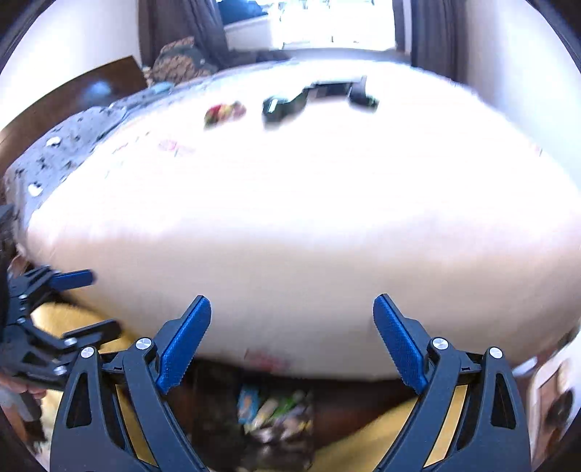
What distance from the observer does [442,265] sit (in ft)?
0.372

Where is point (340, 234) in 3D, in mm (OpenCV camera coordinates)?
(30, -3, 133)

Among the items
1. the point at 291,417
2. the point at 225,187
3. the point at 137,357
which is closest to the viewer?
the point at 137,357

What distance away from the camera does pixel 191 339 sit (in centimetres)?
9.0

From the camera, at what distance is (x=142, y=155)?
0.942 ft

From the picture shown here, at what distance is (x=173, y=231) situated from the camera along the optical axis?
155 millimetres

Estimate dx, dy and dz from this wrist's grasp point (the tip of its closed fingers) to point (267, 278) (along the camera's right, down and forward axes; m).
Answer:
(-0.015, -0.012, 0.008)

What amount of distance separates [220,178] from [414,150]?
0.186 m

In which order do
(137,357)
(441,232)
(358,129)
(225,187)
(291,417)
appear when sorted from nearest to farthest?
(137,357) < (441,232) < (225,187) < (358,129) < (291,417)

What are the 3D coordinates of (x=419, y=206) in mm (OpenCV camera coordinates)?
(88, -22, 133)

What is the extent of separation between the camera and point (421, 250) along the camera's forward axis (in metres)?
0.119

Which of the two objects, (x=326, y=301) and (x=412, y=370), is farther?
(x=326, y=301)

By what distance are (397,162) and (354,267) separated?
0.107 meters

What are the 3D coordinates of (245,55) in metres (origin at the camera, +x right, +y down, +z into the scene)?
(-0.327, -1.365, 1.220)

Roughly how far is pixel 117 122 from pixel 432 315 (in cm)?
126.0

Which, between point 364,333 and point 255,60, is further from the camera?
point 255,60

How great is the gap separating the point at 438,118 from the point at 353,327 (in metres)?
0.330

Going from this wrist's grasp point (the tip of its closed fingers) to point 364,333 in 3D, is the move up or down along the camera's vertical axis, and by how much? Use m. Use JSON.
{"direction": "down", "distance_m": 0.026}

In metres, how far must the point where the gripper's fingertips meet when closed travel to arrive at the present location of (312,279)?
0.018

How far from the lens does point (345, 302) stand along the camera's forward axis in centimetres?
12.8

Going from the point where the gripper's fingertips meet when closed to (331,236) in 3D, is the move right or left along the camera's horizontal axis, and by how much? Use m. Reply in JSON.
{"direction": "right", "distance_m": 0.024}

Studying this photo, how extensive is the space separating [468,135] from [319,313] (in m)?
0.303

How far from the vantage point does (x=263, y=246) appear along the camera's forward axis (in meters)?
0.140

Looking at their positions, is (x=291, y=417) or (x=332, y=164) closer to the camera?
(x=332, y=164)

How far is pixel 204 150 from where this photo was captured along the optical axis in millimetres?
242

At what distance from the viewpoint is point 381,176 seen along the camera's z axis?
15.7 cm

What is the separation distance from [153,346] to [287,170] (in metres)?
0.156
